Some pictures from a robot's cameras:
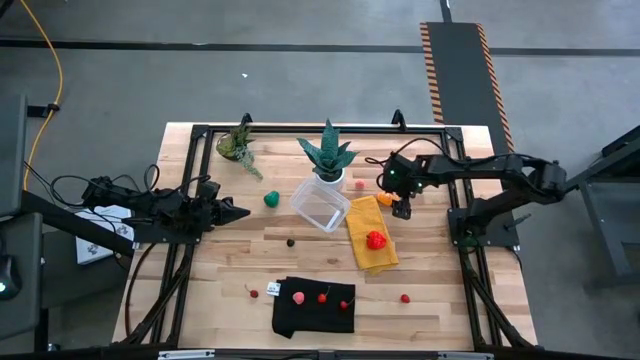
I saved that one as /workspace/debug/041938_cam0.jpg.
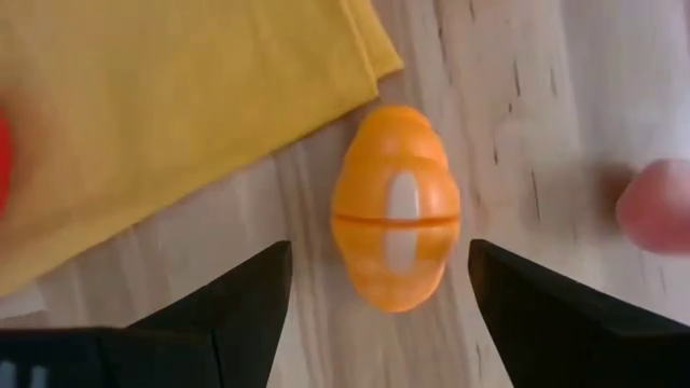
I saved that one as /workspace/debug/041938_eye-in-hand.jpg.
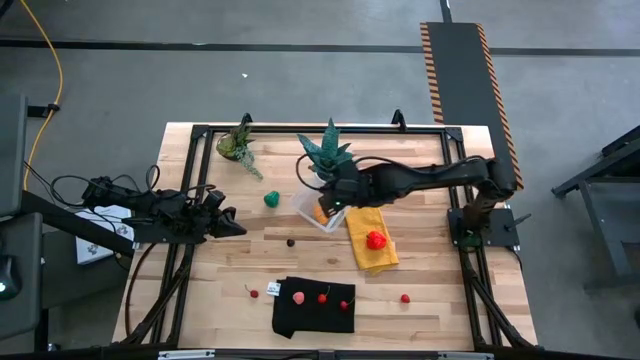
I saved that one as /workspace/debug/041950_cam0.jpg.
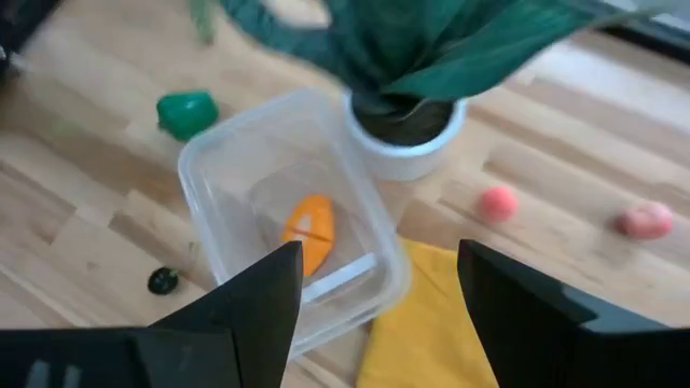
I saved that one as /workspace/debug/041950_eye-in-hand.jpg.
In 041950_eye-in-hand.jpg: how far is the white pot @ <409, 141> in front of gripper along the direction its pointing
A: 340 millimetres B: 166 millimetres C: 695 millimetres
B
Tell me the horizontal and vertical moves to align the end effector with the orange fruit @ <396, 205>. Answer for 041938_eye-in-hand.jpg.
3 millimetres to the right; 16 millimetres up
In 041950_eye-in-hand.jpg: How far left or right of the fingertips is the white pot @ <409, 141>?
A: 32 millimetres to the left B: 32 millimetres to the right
B
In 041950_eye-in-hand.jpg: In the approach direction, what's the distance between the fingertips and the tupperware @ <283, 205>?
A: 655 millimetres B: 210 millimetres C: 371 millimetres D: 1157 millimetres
B
